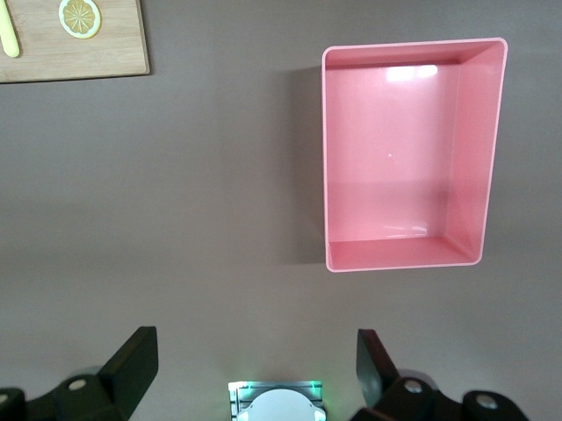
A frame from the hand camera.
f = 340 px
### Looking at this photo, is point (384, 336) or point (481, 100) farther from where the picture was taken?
Point (384, 336) is more distant.

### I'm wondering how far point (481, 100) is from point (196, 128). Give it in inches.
Roughly 17.2 in.

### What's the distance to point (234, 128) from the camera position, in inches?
Somewhere near 22.0 in.

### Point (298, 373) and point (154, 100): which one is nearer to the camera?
Pretty sure it's point (154, 100).

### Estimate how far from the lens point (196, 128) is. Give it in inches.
It's about 22.0 in away.

